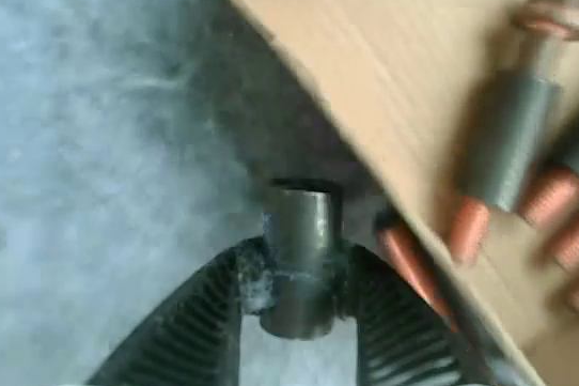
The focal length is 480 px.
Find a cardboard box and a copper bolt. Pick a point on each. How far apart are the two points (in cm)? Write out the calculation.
Cardboard box: pixel (384, 1), depth ≈ 12.4 cm
Copper bolt: pixel (560, 187), depth ≈ 12.9 cm
Offset across the image ≈ 6.8 cm
Depth offset = 12.9 − 12.4 = 0.5 cm
Distance = √(offset across the image² + depth offset²) = √(6.8² + 0.5²) = 6.8 cm
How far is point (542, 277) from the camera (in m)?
0.14
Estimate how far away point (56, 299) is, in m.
0.13
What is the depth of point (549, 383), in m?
0.13
